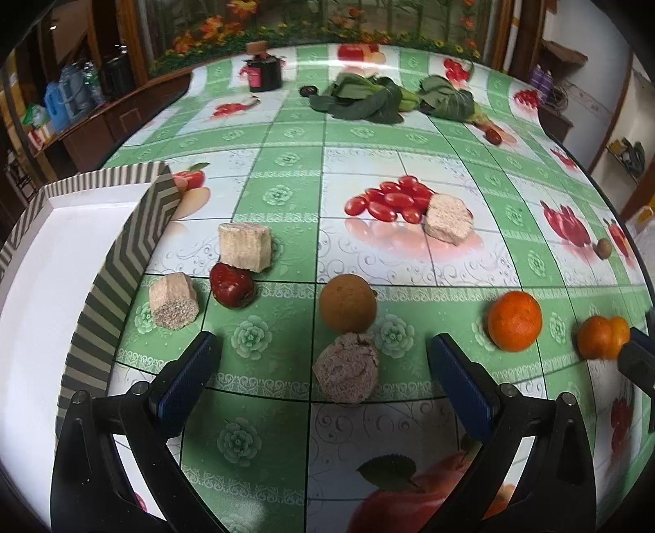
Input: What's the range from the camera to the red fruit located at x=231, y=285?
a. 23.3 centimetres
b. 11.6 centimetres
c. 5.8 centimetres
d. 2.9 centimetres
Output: b
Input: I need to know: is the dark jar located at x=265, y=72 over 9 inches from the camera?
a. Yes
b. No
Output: a
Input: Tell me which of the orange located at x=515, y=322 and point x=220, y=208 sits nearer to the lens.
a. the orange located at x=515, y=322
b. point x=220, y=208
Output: a
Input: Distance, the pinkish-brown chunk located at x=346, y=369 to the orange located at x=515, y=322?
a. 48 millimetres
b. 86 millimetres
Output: b
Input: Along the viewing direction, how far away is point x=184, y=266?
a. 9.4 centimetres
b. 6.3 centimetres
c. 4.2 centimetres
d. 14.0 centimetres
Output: d
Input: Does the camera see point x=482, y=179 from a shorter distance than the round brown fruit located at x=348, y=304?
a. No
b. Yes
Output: a
